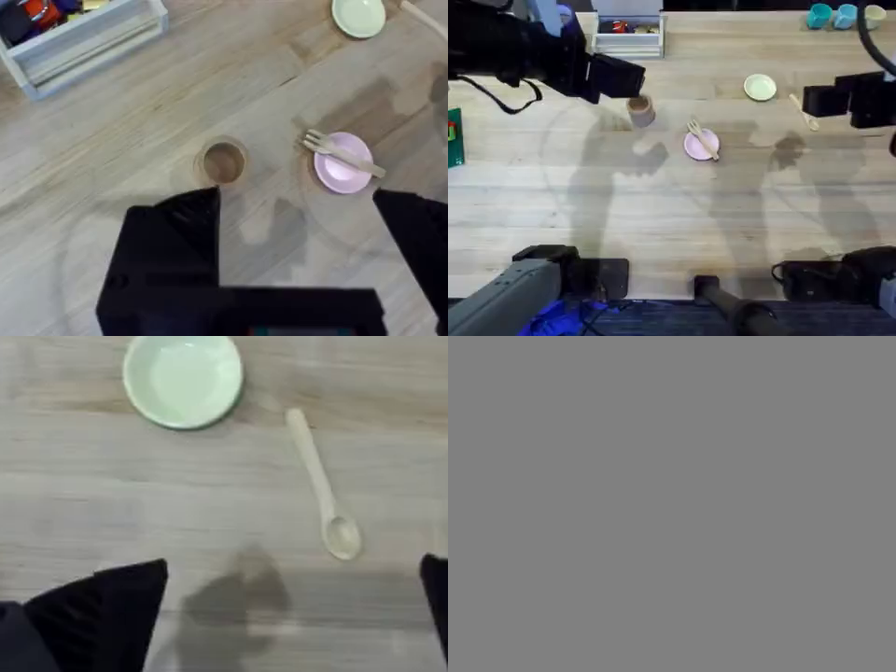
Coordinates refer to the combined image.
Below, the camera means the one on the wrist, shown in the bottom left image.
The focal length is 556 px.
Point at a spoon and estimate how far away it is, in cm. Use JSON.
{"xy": [322, 485], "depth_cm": 37.6}
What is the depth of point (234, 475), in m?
0.38
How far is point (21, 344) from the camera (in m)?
0.38
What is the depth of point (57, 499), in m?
0.36
